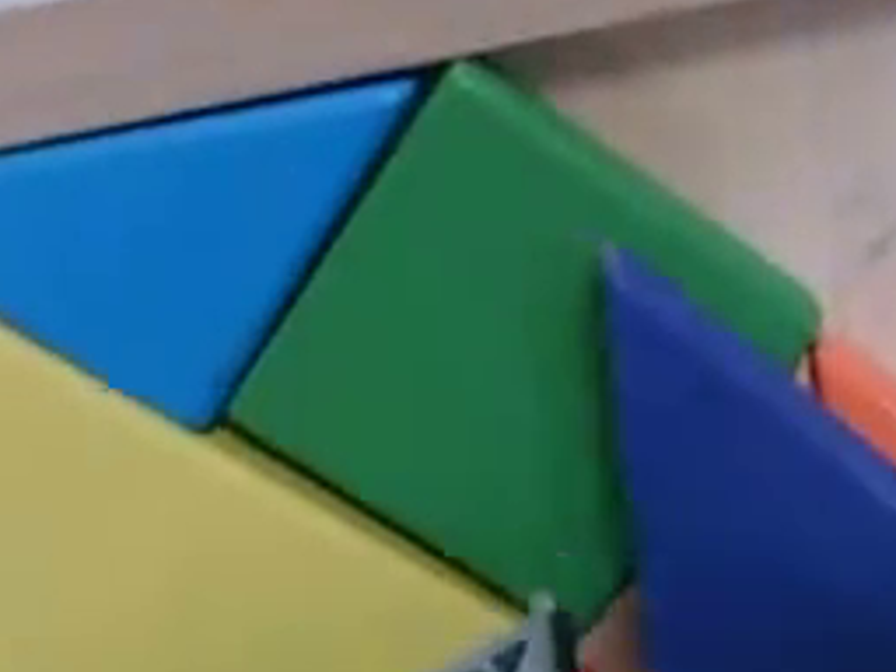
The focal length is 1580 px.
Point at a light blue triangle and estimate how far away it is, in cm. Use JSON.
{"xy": [127, 236], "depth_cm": 12.5}
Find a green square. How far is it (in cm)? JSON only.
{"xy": [439, 355], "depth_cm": 12.8}
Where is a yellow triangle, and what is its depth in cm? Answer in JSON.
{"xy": [106, 600], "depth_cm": 13.4}
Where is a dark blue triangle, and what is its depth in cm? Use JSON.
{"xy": [775, 600], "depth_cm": 13.0}
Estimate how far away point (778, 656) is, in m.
0.13
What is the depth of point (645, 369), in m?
0.12
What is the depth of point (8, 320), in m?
0.13
